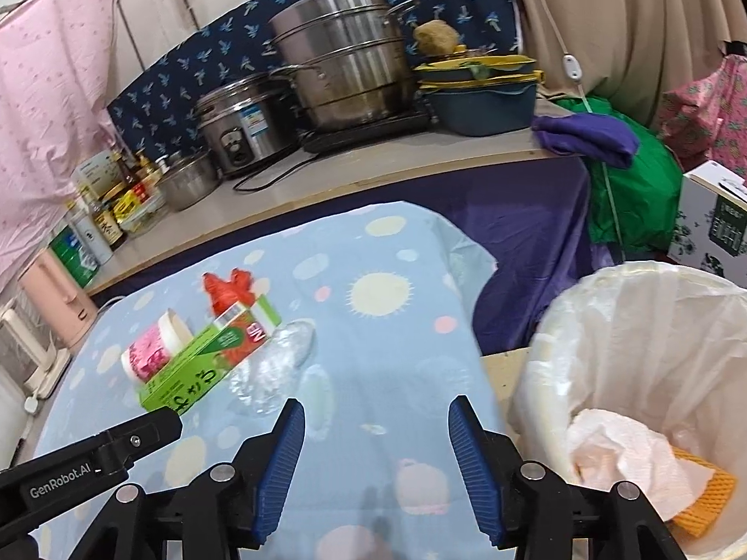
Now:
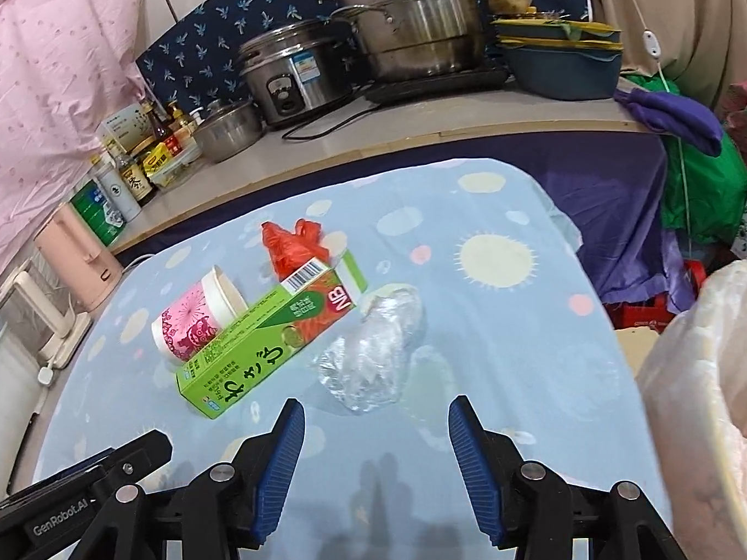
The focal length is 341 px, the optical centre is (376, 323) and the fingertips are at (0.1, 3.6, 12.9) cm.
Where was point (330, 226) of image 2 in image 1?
[259, 273]
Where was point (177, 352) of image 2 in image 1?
[140, 376]
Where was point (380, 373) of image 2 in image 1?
[275, 385]
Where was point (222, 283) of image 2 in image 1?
[174, 322]
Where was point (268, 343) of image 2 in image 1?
[204, 367]
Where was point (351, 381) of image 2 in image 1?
[255, 390]
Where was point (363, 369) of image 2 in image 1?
[263, 382]
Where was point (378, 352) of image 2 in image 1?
[275, 370]
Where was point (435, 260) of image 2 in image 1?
[332, 297]
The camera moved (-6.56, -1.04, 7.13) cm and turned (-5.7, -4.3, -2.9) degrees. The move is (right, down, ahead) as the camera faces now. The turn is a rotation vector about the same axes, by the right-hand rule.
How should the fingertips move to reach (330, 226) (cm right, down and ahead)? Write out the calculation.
In image 1: (259, 273)
Lens distortion: too large to triangulate
Depth ≈ 35.3 cm
Right of the camera ≈ -5.0 cm
Down from the camera ≈ -10.4 cm
Offset = (right, down, depth) - fingertips = (-5.0, -10.4, 35.3) - (0.1, 3.6, 12.9) = (-5.1, -14.0, 22.4) cm
Between the fingers? no
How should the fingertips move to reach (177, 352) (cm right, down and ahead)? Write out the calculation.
In image 1: (140, 376)
Lens distortion: too large to triangulate
Depth ≈ 26.0 cm
Right of the camera ≈ -17.4 cm
Down from the camera ≈ 2.6 cm
Offset = (right, down, depth) - fingertips = (-17.4, 2.6, 26.0) - (0.1, 3.6, 12.9) = (-17.5, -1.0, 13.1) cm
Between the fingers? no
